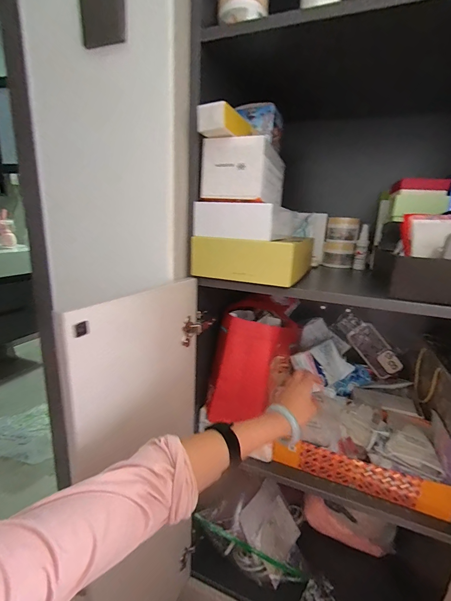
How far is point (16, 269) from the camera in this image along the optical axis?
1.756 meters

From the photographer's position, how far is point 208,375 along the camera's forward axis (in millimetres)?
747

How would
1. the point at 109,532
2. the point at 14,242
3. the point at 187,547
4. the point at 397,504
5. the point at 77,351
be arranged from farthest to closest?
the point at 14,242, the point at 187,547, the point at 397,504, the point at 77,351, the point at 109,532

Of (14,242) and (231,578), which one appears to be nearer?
(231,578)

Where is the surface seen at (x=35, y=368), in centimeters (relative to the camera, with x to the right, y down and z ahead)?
(-134.2, 48.1, 204.1)

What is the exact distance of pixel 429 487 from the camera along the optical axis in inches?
21.15

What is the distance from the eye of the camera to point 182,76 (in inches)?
19.40

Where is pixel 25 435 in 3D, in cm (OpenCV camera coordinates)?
(-85.8, 57.9, 123.5)

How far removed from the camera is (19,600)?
0.198m

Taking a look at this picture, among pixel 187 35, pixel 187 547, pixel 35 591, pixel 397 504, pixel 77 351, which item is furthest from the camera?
pixel 187 547

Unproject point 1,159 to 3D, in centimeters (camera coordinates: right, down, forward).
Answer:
(-170.5, -107.6, 219.5)

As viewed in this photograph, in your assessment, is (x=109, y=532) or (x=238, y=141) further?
(x=238, y=141)

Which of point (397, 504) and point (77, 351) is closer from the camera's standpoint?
point (77, 351)

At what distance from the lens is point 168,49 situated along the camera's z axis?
1.559ft

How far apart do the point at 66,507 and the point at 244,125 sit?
61.7cm

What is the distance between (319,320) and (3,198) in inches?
100.23

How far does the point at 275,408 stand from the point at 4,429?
1369 mm

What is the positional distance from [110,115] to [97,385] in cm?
57.0

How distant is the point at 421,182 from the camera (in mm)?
604

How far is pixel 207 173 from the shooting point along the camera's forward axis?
529 millimetres

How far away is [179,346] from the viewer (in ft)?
1.843

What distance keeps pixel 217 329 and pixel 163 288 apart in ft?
0.891

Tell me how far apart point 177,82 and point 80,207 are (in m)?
0.389
